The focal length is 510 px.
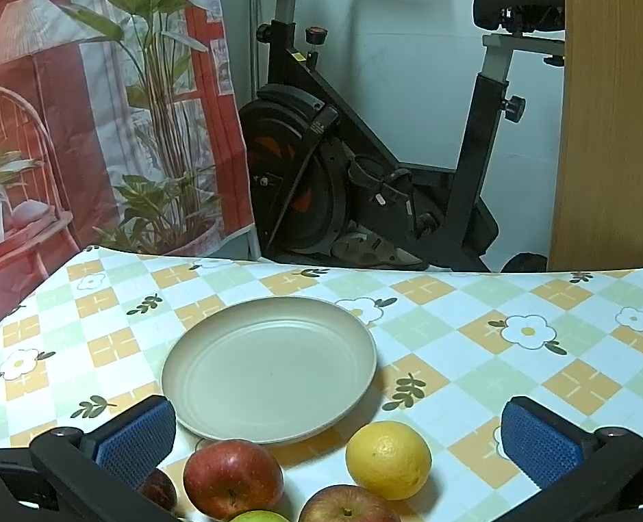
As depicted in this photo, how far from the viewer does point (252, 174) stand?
56.62 inches

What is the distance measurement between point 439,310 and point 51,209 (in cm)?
83.7

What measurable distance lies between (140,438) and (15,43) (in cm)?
99.4

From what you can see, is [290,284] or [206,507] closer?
[206,507]

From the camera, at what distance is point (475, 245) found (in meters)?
1.147

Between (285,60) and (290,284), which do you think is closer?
(290,284)

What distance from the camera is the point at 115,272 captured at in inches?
26.32

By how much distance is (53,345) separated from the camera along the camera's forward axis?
530mm

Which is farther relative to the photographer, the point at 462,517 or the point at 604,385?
the point at 604,385

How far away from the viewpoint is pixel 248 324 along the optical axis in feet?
1.676

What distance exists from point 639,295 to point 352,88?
116.2cm

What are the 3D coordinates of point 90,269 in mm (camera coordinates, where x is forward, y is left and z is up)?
(682, 332, -11)

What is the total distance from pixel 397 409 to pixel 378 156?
33.40 inches

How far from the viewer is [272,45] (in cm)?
123.0

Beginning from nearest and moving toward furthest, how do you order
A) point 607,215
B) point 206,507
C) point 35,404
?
point 206,507 → point 35,404 → point 607,215

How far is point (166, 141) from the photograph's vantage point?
1.137 meters

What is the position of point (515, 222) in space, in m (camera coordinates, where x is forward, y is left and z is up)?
(1.323, -0.526, 0.107)

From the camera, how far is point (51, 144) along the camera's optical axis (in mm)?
929

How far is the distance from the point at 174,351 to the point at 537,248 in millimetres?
1123

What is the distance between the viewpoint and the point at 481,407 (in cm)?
39.4

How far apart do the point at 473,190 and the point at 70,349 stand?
0.850 metres

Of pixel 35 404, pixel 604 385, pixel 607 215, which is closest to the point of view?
pixel 604 385

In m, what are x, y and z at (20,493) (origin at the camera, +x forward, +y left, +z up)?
(0.077, 0.057, -0.043)
